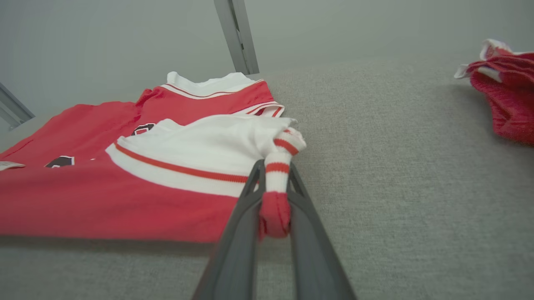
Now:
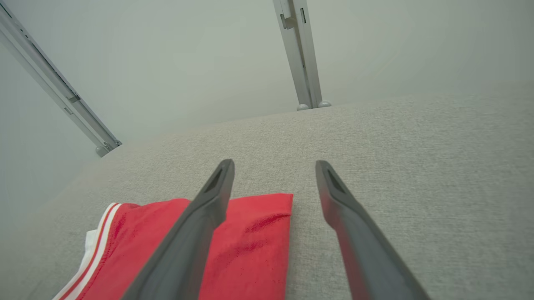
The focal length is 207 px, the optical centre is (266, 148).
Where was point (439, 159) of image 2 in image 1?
[322, 110]
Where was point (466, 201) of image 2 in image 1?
[332, 140]
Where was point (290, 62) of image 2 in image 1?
[225, 31]
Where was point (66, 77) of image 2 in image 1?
out of view
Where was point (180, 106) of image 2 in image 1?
[108, 77]
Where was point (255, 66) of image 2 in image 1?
[189, 34]
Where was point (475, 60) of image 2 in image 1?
[389, 39]
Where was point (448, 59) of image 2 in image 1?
[367, 37]
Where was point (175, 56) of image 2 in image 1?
[97, 19]
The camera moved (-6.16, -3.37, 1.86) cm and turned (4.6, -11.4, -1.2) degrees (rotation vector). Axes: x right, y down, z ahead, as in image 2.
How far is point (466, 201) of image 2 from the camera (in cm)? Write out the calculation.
Match in image 1: (332, 140)
Lens distortion: too large to triangulate
Estimated depth ≈ 15.9 cm
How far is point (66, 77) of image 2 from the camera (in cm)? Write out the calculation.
Match in image 1: out of view, so can't triangulate
Estimated depth ≈ 89.1 cm
